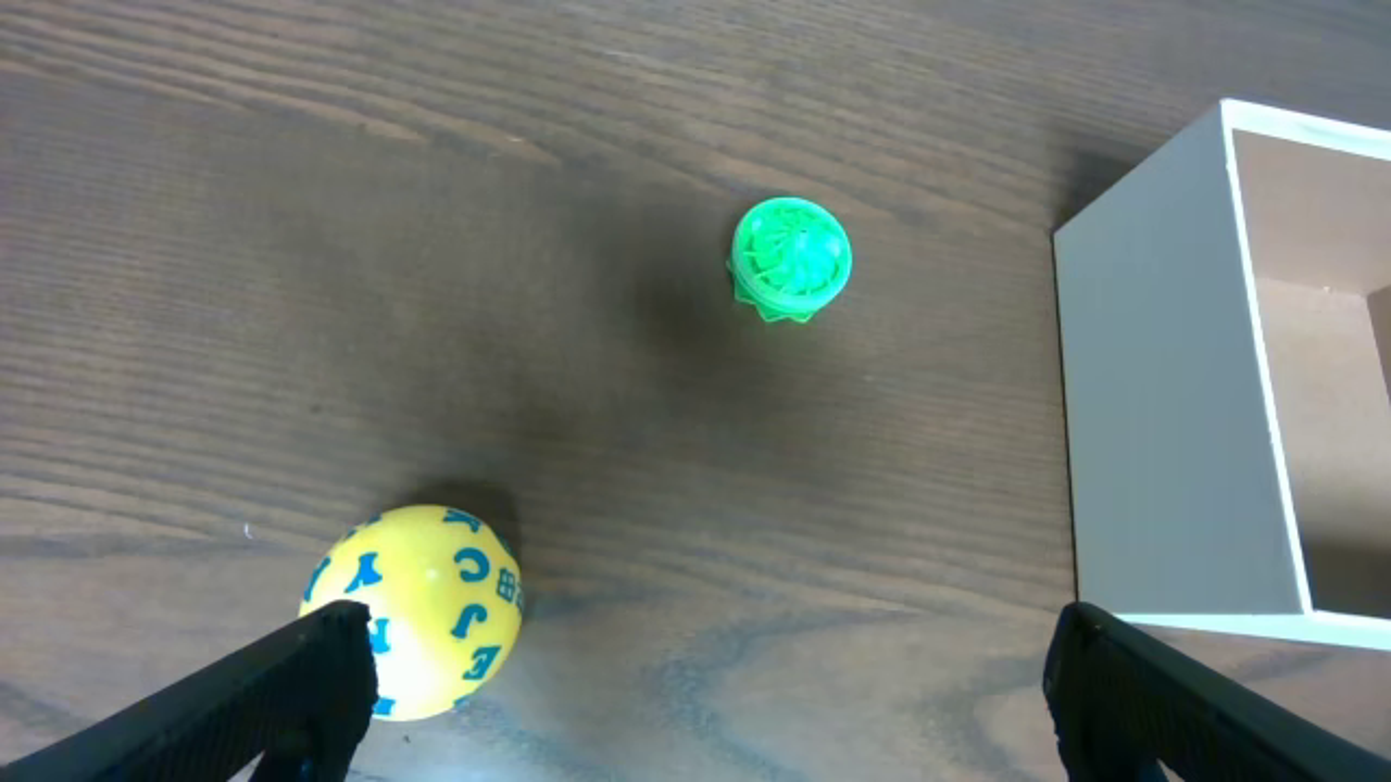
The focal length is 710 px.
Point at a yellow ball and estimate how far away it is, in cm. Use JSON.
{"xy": [422, 563], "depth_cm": 20.5}
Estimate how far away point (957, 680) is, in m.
0.281
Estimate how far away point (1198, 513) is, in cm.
24.8
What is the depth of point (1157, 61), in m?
0.403
